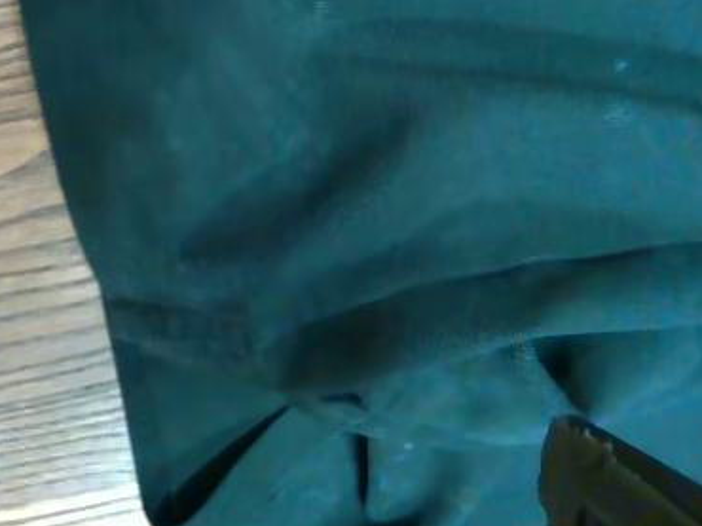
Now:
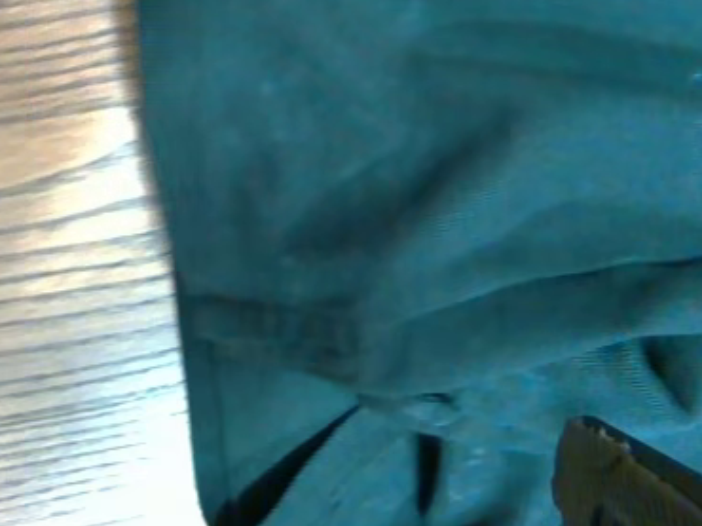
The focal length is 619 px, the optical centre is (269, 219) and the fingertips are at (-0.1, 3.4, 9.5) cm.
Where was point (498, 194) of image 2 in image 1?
[395, 197]
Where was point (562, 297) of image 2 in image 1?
[464, 297]
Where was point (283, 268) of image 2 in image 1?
[181, 275]
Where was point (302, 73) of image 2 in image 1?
[197, 81]
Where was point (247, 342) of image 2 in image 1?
[159, 345]
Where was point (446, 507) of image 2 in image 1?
[381, 500]
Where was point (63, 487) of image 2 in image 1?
[10, 480]
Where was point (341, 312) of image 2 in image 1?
[238, 317]
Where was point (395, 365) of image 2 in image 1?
[296, 367]
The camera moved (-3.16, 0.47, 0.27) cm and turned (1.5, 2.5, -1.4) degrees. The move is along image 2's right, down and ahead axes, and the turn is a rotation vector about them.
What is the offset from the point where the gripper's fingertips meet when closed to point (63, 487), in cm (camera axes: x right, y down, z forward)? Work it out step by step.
In image 1: (10, 480)
Lens distortion: small
Corrected for the turn = (10, 480) rotated by (-1.5, -2.5, 1.4) degrees = (-32, 498)
Disparity in x = -32 − 63 = -95 px
Pixels from centre = -32 − 269 = -301 px
Depth = (focal length × move right − pixels from centre × move ahead) ÷ disparity = (619 × (-3.16) − (-301) × 0.27) ÷ (-95) = (-1956.04 − (-81.27)) ÷ (-95) = -1874.77 ÷ (-95) = 19.7 cm
Right of the camera = (x − centre x) × depth ÷ focal length = (63 − 269) × 19.7 ÷ 619 = -6.6 cm
Down from the camera = (y − centre y) × depth ÷ focal length = (487 − 219) × 19.7 ÷ 619 = 8.5 cm
Offset = (right, down, depth) − fingertips = (-6.6, 8.5, 19.7) − (-0.1, 3.4, 9.5) = (-6.5, 5.1, 10.2) cm
Is that point where the fingertips would close? no
